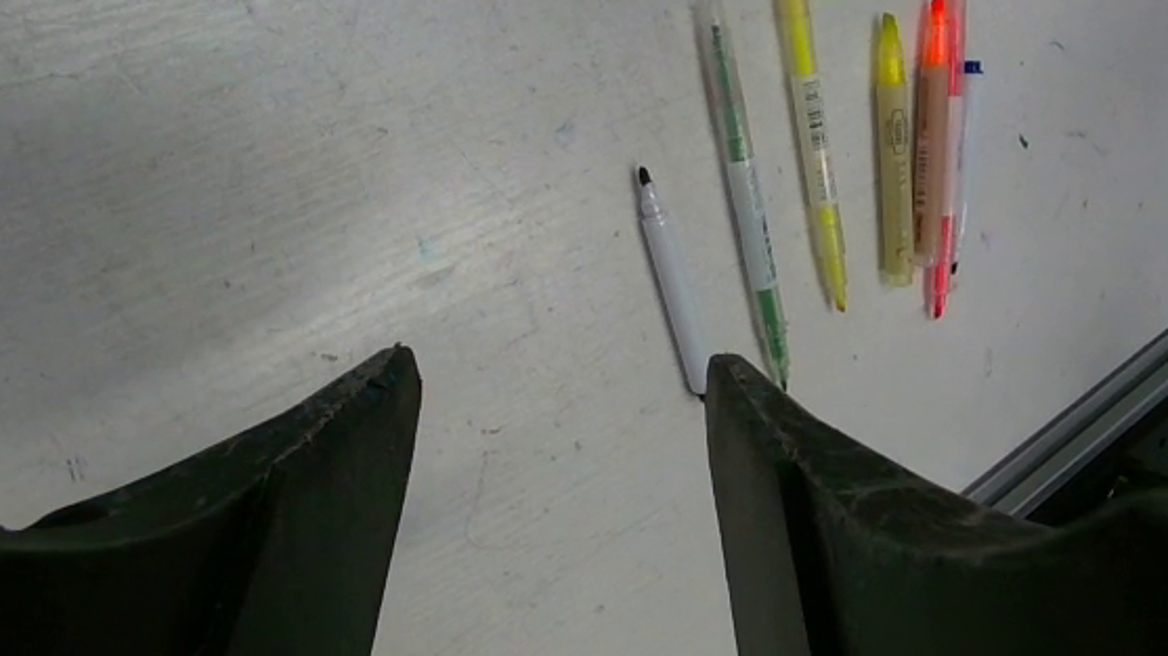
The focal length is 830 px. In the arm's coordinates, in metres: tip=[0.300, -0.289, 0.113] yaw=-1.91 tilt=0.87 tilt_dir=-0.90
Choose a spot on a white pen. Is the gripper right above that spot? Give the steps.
White pen: at (661, 233)
Spot straight below the gripper: (386, 283)
Gap right in the image ≈ 0.090 m
Gap up in the image ≈ 0.009 m
Image right, in the arm's axes = (cos(yaw), sin(yaw)) = (cos(-1.91), sin(-1.91)) = (-0.333, -0.943)
Image up, in the arm's axes = (-sin(yaw), cos(yaw)) = (0.943, -0.333)
Move = gap right × image right + gap up × image up = 0.090 × (-0.333, -0.943) + 0.009 × (0.943, -0.333) = (-0.021, -0.088) m
Goal = tip + move = (0.300, -0.289) + (-0.021, -0.088) = (0.279, -0.377) m
Distance to move = √((-0.021)² + (-0.088)²) = 0.090 m
Lined up (within 0.02 m)? 0.090 ≥ 0.02, so no
